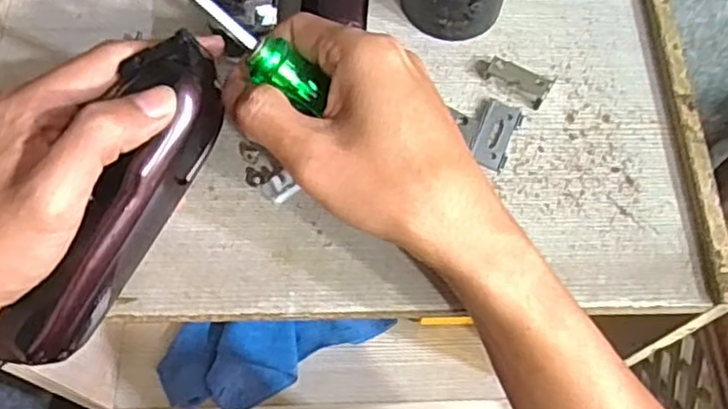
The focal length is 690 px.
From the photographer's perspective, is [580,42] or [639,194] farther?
[580,42]

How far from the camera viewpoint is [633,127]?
377 mm

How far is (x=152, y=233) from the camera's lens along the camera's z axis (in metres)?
0.323

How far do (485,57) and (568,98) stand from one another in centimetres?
5.2

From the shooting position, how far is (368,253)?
346mm

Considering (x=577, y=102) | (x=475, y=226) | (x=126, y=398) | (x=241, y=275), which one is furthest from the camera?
(x=126, y=398)

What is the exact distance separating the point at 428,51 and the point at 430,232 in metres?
0.157

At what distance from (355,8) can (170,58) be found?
108 mm

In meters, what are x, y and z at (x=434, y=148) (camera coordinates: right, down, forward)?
(0.029, -0.023, 0.277)

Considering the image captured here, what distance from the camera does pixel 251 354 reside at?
1.891ft

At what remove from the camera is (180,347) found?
0.586 metres

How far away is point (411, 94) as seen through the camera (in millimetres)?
282

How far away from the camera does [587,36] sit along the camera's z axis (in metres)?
0.401

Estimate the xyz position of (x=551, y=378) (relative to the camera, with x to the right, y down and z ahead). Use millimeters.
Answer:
(80, 74, 287)

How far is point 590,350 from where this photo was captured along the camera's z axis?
0.285 m

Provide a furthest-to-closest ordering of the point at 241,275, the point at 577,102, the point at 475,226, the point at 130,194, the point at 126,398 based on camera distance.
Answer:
the point at 126,398 → the point at 577,102 → the point at 241,275 → the point at 130,194 → the point at 475,226

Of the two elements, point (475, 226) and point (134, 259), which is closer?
point (475, 226)

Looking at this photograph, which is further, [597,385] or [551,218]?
[551,218]

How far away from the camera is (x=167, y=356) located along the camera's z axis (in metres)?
0.585

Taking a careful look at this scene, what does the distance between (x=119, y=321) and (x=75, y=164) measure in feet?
1.171

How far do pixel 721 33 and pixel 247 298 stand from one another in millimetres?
557

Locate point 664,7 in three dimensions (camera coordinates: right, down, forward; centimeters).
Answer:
(17.7, -11.7, 39.9)

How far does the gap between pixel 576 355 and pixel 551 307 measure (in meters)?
0.024
